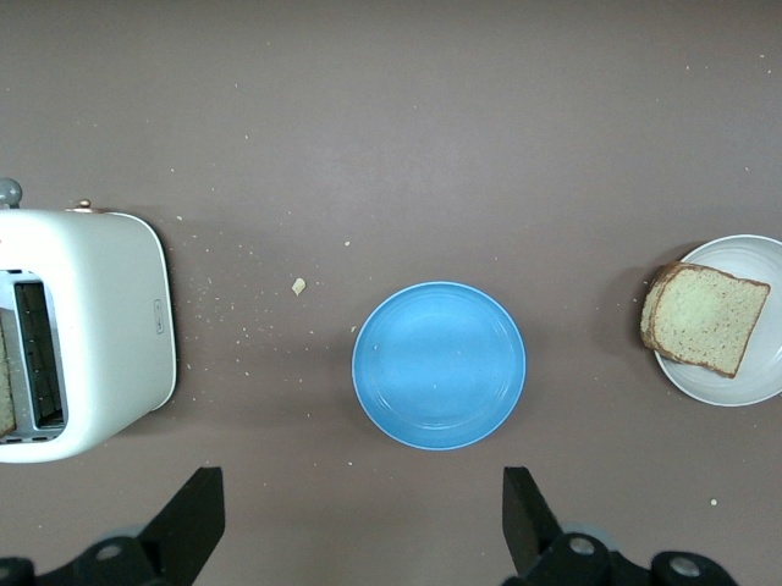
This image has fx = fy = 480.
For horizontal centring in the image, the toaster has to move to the right.
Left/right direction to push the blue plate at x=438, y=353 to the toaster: left.
